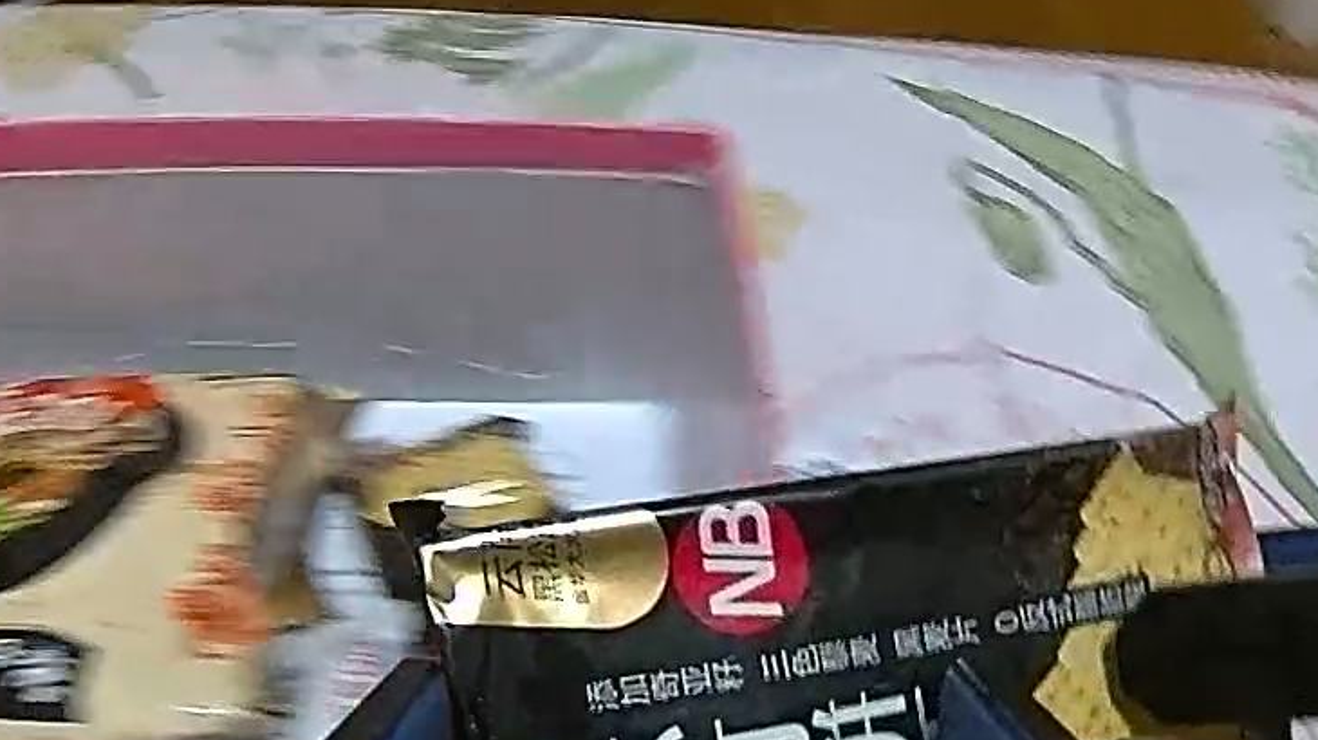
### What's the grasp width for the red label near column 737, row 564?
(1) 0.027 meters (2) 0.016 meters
2

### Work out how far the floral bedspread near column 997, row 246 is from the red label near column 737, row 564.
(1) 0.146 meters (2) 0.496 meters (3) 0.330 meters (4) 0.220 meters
3

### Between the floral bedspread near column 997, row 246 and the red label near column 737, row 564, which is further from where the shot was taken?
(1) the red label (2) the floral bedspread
2

